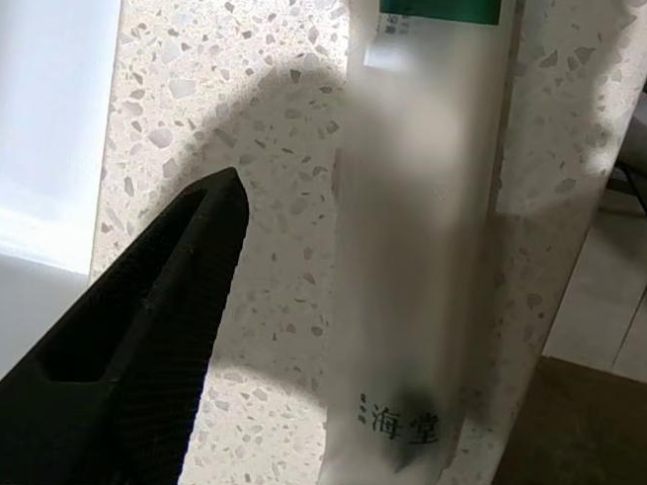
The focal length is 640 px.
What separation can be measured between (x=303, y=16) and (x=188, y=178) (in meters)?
0.052

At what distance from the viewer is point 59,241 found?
336mm

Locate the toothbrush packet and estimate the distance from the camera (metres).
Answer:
(423, 189), 0.151 metres

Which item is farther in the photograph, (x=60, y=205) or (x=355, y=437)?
(x=60, y=205)

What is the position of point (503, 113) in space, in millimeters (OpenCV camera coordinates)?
(44, -32, 153)

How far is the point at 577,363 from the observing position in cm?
108.8

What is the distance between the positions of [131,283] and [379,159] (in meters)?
0.073

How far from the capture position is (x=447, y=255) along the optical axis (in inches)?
6.10

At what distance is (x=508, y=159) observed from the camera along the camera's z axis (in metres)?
0.156

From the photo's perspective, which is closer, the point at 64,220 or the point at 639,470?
the point at 64,220

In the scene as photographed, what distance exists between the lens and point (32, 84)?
0.324m

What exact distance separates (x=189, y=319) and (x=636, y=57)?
116 millimetres

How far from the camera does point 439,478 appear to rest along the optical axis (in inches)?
7.06

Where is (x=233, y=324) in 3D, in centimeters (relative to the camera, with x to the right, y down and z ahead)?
(-2.4, 2.3, 18.7)

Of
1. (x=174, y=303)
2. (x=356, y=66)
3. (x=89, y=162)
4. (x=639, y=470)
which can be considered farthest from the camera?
(x=639, y=470)

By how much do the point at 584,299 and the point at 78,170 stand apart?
91.6cm

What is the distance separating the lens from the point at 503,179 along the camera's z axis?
0.520ft

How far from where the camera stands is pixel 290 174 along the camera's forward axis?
6.67 inches
